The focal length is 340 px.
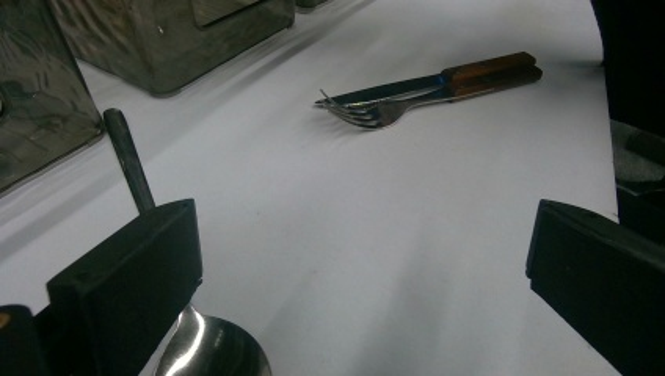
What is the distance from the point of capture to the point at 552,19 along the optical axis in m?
0.390

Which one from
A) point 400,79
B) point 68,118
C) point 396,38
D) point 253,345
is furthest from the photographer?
point 396,38

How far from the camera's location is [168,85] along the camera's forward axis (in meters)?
0.204

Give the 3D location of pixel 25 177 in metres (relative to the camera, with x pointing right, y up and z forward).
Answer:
(-0.140, 0.004, 0.155)

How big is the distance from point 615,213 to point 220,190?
0.214m

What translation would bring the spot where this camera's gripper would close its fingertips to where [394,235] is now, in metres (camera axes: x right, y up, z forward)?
(0.019, -0.016, 0.048)

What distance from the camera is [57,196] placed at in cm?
15.3

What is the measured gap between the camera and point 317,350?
0.123m

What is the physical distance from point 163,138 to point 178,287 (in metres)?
0.136

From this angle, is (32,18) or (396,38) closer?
(32,18)

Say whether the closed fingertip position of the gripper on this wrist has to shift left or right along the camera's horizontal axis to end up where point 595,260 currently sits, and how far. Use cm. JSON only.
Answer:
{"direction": "right", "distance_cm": 4.3}

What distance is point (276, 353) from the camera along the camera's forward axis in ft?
0.395

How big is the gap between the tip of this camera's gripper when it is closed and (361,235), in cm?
4.9

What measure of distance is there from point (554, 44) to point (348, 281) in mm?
346

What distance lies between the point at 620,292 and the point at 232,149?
0.553 feet

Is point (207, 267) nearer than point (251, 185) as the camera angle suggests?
Yes

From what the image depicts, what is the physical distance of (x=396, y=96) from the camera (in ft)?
0.756

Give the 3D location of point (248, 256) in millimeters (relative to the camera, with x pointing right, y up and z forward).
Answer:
(-35, -30, 145)

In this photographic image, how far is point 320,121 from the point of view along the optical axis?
0.693 ft

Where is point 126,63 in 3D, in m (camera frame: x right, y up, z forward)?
(-0.122, 0.073, 0.200)

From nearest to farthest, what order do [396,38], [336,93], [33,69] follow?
[33,69] < [336,93] < [396,38]

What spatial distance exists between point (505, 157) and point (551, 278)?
0.482ft

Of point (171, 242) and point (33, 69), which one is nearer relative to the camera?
point (171, 242)

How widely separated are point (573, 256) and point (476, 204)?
109 mm

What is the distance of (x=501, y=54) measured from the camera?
30.9 cm

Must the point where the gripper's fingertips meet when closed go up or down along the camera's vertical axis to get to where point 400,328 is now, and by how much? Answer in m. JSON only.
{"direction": "down", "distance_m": 0.048}

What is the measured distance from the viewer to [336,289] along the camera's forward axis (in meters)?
0.139
